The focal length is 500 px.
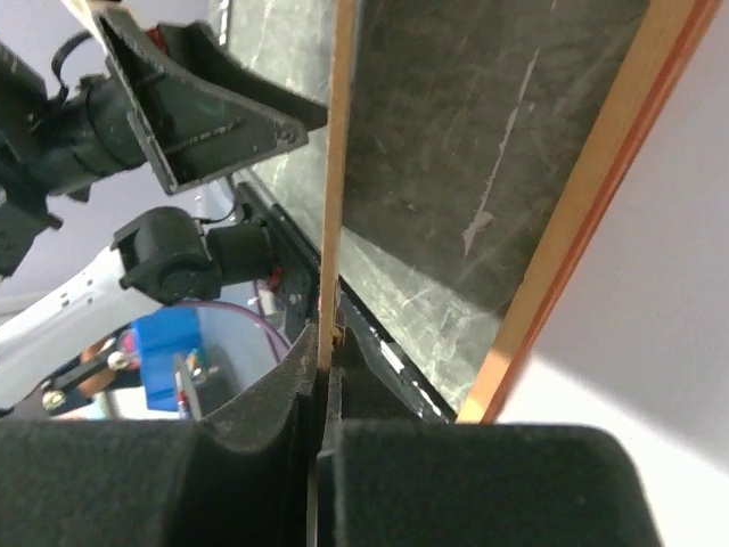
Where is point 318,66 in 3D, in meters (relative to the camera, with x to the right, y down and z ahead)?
(-0.038, -0.169, 0.401)

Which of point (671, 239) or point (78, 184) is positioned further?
point (78, 184)

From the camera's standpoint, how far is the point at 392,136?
33.4cm

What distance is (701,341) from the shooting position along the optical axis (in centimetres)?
19.4

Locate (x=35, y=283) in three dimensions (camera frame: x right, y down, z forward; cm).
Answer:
(-50.0, 1.5, 73.1)

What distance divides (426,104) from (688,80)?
147 mm

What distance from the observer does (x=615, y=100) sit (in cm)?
18.9

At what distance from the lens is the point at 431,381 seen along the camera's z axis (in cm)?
34.9

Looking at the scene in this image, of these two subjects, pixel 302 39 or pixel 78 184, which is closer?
pixel 78 184

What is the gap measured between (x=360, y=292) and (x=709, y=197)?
0.265 m

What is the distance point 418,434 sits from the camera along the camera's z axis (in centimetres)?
3.3

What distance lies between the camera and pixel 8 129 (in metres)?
0.292

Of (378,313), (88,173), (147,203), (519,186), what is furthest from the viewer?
(147,203)

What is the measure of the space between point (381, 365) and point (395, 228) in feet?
0.388

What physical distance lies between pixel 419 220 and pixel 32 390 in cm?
42.3

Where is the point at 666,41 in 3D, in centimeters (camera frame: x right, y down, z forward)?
(10.5, -8.0, 17.2)

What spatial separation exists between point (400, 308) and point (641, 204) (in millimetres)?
192

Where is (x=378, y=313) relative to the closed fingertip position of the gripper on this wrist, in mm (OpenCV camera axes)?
(21, 14, 244)

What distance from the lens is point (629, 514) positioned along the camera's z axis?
3.1cm

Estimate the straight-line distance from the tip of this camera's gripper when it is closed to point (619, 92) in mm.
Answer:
142

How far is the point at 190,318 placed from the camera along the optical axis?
93.2 cm

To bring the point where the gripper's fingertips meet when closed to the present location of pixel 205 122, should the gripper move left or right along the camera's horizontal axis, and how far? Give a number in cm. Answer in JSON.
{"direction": "left", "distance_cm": 8.0}

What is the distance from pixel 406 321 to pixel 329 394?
10.86 inches

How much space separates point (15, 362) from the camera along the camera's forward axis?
17.63 inches

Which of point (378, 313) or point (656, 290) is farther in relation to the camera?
point (378, 313)

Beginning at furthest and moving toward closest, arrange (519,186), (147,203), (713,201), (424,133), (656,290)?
(147,203) → (424,133) → (519,186) → (656,290) → (713,201)

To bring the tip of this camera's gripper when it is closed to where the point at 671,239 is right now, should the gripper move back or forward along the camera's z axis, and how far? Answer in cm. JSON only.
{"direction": "forward", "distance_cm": 4.7}
